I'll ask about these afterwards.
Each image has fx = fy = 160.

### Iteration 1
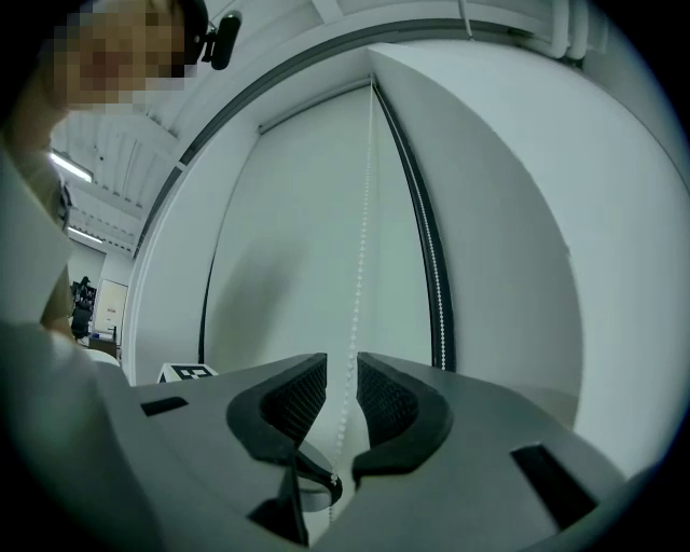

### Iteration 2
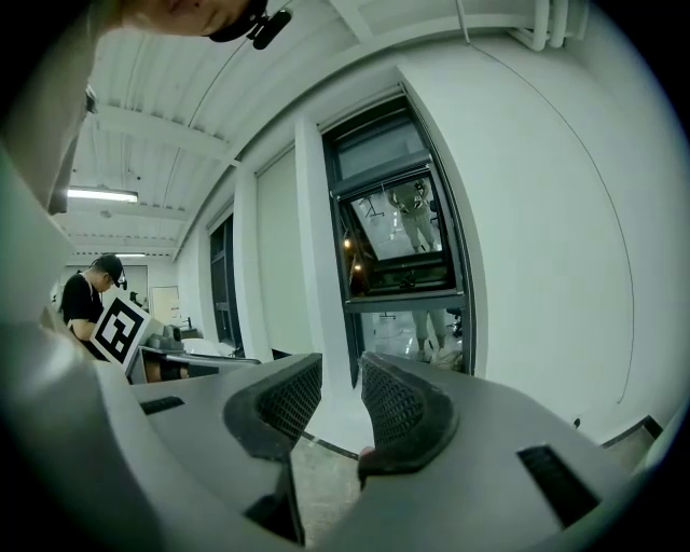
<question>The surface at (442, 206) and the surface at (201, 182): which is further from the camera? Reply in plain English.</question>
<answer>I'd go with the surface at (201, 182).</answer>
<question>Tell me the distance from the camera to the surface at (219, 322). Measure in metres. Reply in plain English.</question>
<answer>Approximately 2.358 metres.</answer>
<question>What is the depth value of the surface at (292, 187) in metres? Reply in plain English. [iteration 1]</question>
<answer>Estimated at 0.515 metres.</answer>
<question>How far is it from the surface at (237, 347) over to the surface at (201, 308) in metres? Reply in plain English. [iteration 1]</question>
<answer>About 0.437 metres, straight-line.</answer>
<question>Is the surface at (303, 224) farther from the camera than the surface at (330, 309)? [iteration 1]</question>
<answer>Yep</answer>
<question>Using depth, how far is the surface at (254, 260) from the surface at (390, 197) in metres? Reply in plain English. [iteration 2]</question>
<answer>roughly 1.402 metres</answer>
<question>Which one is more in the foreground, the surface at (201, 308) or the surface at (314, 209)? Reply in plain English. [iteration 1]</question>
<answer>The surface at (314, 209) is closest.</answer>
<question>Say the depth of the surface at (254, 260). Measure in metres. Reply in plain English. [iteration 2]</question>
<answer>The depth is 1.494 metres.</answer>
